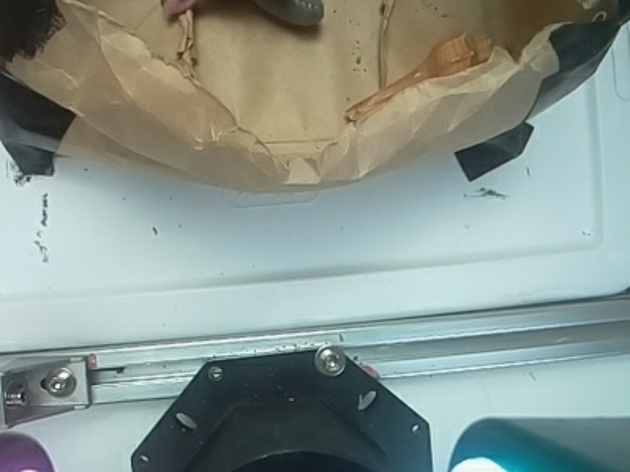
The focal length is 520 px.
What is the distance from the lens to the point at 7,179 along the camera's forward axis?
0.273m

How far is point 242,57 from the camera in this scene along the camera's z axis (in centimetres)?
29.9

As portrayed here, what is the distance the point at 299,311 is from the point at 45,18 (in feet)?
0.603

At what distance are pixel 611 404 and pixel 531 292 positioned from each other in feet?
0.254

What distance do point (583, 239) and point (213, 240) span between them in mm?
206

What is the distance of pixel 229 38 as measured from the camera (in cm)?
29.9

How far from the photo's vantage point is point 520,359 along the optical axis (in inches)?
11.55

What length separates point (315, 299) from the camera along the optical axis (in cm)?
28.6

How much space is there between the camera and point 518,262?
0.992 feet

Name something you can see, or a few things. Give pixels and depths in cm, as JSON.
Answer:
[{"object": "metal rail", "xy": [389, 348], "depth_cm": 28.6}, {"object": "white tray", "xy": [232, 245], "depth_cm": 28.4}]

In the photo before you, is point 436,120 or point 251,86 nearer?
point 436,120

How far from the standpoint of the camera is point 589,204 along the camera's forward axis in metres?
0.311

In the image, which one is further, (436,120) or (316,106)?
(316,106)

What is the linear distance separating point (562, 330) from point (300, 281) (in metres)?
0.147

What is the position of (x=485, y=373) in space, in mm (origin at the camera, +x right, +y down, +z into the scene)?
(93, 74, 290)

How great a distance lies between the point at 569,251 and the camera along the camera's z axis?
12.07 inches

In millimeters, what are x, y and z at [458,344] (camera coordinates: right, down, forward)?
(78, 59, 290)

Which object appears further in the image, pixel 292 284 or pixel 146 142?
pixel 292 284
